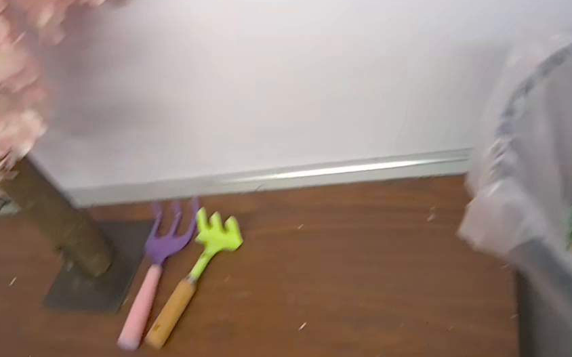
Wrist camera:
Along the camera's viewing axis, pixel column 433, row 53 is 53.0 cm out.
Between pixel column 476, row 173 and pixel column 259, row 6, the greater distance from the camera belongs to pixel column 259, row 6.
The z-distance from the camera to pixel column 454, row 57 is 53.4 cm.
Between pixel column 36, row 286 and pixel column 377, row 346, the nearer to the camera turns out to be pixel column 377, row 346.
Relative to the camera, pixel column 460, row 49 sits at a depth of 52.5 cm.
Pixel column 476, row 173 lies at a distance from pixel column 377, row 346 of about 29.0 cm.
